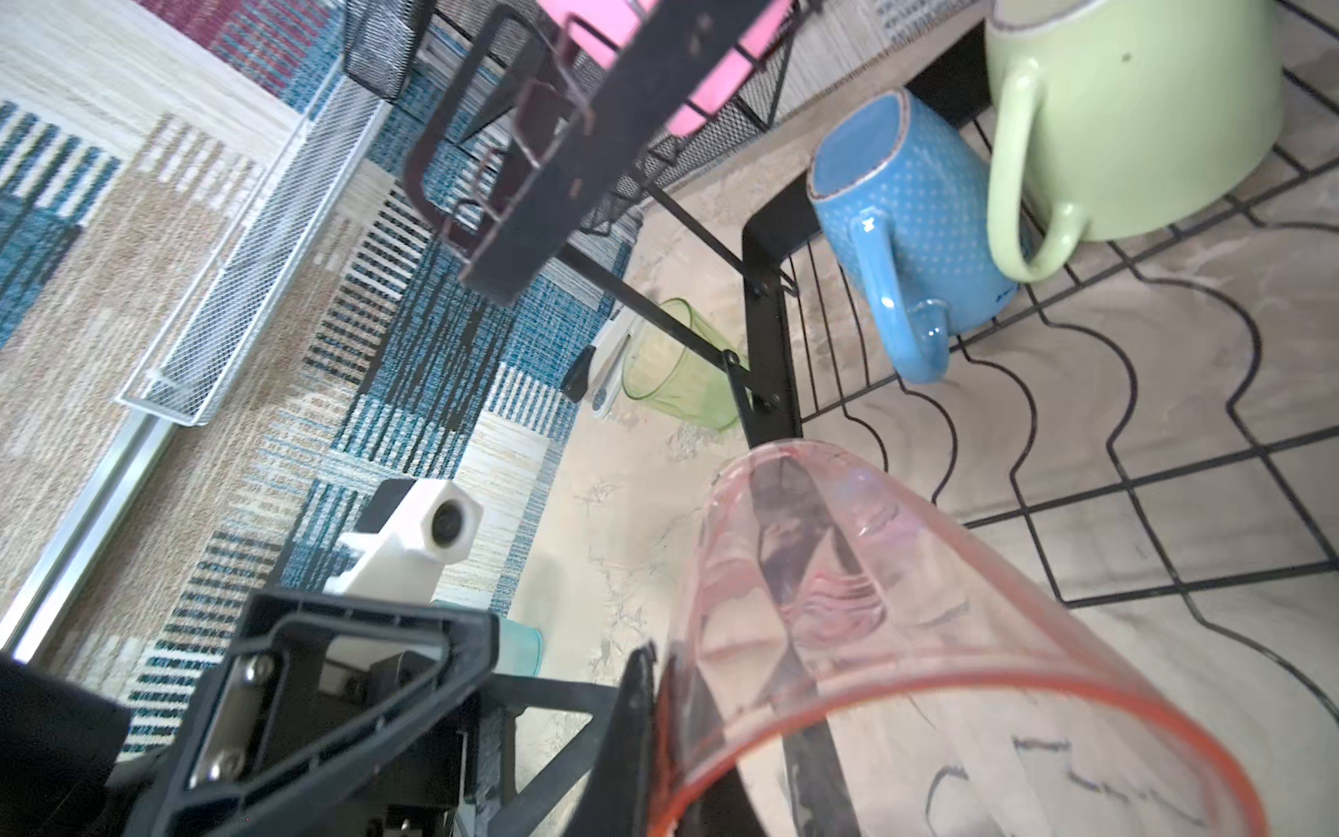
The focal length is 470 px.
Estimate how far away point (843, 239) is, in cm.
23.3
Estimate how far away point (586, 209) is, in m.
0.13
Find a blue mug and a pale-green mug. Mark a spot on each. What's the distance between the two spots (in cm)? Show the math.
Blue mug: at (899, 181), depth ≈ 20.6 cm
Pale-green mug: at (1137, 91), depth ≈ 17.0 cm
Difference in the image plane ≈ 6.9 cm
Depth difference = 20.6 − 17.0 = 3.6 cm
Straight-line distance = √(difference in the image plane² + depth difference²) = √(6.9² + 3.6²) = 7.8 cm
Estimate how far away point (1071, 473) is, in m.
0.21
